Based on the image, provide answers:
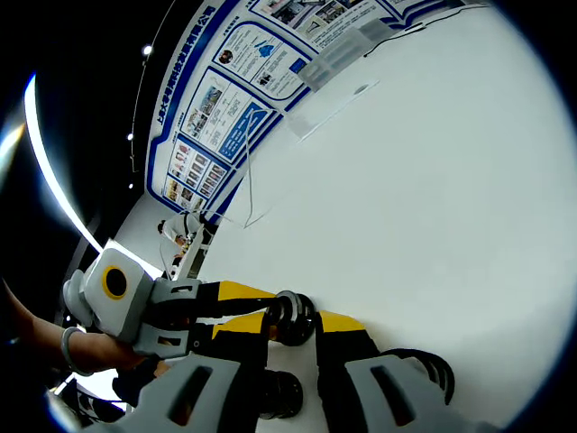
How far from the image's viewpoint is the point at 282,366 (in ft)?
0.39

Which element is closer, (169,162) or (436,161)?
(436,161)

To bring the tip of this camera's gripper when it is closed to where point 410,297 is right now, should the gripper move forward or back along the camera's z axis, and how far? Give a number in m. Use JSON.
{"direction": "back", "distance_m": 0.044}

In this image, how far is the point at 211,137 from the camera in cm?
232.0

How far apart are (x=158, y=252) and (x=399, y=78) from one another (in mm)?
4623

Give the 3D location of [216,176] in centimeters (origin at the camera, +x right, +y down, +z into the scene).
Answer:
(-123.5, -77.1, 290.1)

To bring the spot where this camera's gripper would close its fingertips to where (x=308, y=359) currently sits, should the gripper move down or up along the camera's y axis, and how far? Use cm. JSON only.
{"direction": "down", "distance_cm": 3.3}

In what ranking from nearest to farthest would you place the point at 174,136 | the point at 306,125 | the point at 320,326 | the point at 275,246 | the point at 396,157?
1. the point at 320,326
2. the point at 396,157
3. the point at 275,246
4. the point at 306,125
5. the point at 174,136

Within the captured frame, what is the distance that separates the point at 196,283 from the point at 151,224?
458.5 centimetres

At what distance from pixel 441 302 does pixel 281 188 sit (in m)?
0.31

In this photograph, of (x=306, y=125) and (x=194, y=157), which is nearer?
(x=306, y=125)

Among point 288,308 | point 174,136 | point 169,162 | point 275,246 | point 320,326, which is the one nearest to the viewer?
point 320,326

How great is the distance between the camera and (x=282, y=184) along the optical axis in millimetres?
357

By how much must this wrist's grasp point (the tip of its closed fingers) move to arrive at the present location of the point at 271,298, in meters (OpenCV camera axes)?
(-0.020, -0.004, 0.014)

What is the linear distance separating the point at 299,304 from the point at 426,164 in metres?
0.14

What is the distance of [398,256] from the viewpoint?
102mm

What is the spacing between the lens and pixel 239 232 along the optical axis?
427 mm

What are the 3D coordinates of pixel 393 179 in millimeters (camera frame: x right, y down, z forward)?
(82, -35, 137)

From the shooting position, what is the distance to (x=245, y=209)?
497 mm

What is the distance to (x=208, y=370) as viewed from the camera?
0.05 m

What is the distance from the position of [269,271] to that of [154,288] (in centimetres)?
13.2

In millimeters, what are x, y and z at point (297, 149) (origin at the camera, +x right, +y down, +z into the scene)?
(14, -170, 416)

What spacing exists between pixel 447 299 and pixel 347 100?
0.41m

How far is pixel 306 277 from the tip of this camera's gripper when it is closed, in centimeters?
4.1

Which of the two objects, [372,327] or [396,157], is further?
[396,157]

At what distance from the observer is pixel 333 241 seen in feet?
0.53

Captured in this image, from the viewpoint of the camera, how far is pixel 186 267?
1.68m
